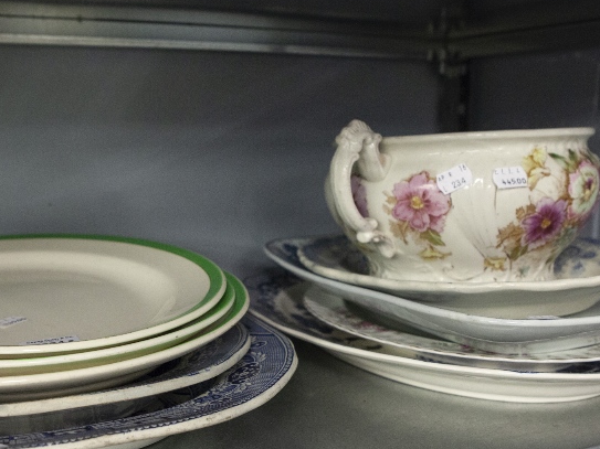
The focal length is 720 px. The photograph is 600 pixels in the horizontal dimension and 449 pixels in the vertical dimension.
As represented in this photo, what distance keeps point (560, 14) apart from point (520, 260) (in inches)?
14.8

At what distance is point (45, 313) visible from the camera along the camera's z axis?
476mm

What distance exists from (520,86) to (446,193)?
0.42 m

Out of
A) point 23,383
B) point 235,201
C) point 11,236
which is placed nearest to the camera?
point 23,383

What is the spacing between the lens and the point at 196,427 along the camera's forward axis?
35cm

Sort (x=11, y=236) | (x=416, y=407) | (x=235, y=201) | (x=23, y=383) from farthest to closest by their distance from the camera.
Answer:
(x=235, y=201) > (x=11, y=236) > (x=416, y=407) > (x=23, y=383)

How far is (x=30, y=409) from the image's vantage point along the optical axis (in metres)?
0.34

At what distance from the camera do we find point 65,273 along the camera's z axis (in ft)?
1.84

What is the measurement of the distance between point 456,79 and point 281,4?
10.6 inches

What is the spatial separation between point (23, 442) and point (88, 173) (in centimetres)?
42

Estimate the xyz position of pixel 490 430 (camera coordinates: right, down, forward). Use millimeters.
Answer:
(122, 133, 465)

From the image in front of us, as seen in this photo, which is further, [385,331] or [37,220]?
[37,220]

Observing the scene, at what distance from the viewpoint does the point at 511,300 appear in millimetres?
544

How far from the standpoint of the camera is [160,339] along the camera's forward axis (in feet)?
1.24

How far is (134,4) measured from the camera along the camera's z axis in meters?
0.71

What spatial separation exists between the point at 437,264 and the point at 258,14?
1.24ft

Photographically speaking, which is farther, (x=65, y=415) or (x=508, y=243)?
(x=508, y=243)

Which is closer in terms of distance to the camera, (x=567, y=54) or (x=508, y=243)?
(x=508, y=243)

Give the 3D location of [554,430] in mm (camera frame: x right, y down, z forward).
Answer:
(162, 133, 467)

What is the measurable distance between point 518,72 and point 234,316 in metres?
0.58

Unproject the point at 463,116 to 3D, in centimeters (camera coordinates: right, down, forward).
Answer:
(21, -14, 95)

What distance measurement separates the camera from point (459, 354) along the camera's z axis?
0.49m

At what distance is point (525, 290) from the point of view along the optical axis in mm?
500
